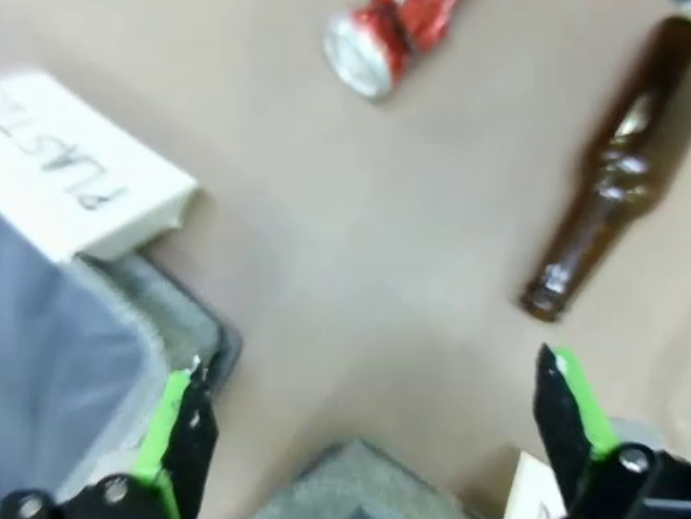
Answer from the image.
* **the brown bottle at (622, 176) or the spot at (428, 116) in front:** brown bottle at (622, 176)
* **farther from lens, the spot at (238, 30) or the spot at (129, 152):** spot at (238, 30)
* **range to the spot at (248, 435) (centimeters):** 31.7
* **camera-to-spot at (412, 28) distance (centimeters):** 30.2
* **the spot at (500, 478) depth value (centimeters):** 31.2
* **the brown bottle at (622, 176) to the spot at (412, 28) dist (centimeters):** 13.5
